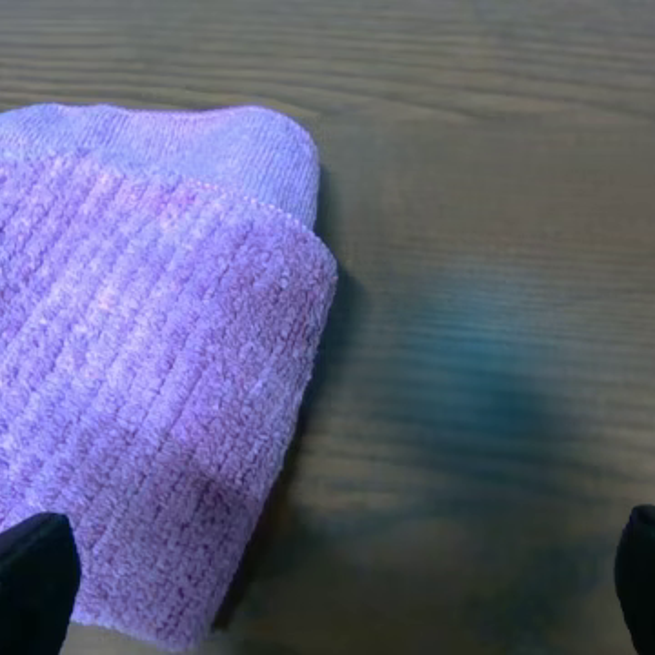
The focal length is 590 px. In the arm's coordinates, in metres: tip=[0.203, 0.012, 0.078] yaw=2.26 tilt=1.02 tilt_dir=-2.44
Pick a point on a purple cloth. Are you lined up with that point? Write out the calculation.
Purple cloth: at (37, 317)
Going straight down, the gripper lands at: (335, 610)
Gap right in the picture: about -0.082 m
Gap up in the picture: about 0.066 m
Picture right, in the arm's axes = (cos(yaw), sin(yaw)) = (cos(2.26), sin(2.26)) = (-0.636, 0.772)
Picture up, in the arm's axes = (-sin(yaw), cos(yaw)) = (-0.772, -0.636)
Move = gap right * picture right + gap up * picture up = -0.082 * (-0.636, 0.772) + 0.066 * (-0.772, -0.636) = (0.001, -0.105) m
New position = tip + move = (0.203, 0.012) + (0.001, -0.105) = (0.204, -0.093) m
Distance to move = sqrt(0.001^2 + (-0.105)^2) = 0.105 m
Lined up (within 0.02 m)? 0.105 >= 0.02, so no
